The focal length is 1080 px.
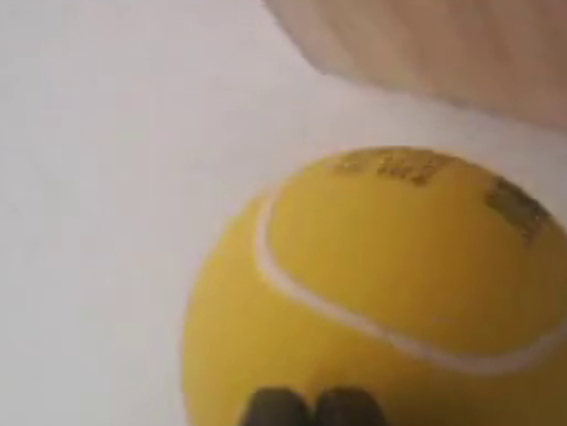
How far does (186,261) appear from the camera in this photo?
7.00 inches

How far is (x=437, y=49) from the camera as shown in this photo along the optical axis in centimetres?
15.1

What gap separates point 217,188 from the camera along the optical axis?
18.0 centimetres

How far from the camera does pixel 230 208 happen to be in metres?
0.18

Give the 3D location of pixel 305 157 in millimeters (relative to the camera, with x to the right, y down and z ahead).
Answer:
(4, -9, 178)

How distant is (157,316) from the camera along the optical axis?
0.579 feet

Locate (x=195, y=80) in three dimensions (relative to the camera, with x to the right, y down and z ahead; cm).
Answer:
(-1.5, -2.3, 18.7)

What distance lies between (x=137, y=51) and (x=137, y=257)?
0.121 feet

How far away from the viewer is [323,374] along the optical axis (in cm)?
11.6

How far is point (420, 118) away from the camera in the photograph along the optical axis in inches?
6.89

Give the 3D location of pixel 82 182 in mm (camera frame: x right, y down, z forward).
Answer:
(-34, -5, 186)

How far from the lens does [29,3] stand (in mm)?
198

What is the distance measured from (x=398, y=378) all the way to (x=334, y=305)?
0.033 feet

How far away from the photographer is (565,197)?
0.17m

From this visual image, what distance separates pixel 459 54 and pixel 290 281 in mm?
49

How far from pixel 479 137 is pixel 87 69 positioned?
7.0 centimetres

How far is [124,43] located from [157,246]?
1.49 inches
